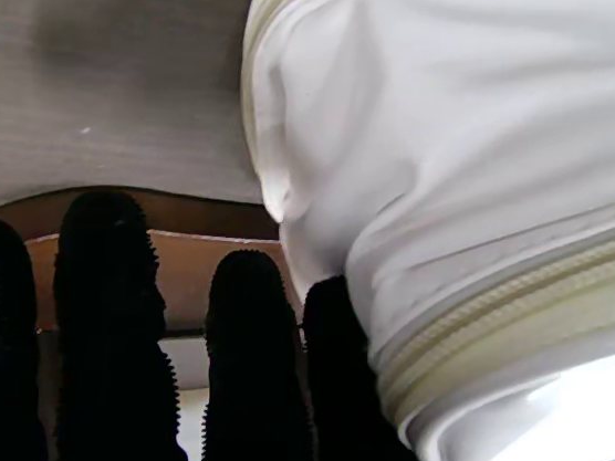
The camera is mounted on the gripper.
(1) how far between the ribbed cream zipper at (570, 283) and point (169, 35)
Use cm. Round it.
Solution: Estimated: 10 centimetres.
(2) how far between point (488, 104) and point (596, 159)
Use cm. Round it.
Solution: Estimated: 2 centimetres.
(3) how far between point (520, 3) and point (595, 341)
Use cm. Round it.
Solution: Estimated: 6 centimetres.
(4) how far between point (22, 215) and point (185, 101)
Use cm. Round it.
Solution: Estimated: 6 centimetres.
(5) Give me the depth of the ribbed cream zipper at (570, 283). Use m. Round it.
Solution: Somewhere near 0.10 metres.
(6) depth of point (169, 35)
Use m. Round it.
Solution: Approximately 0.14 metres.
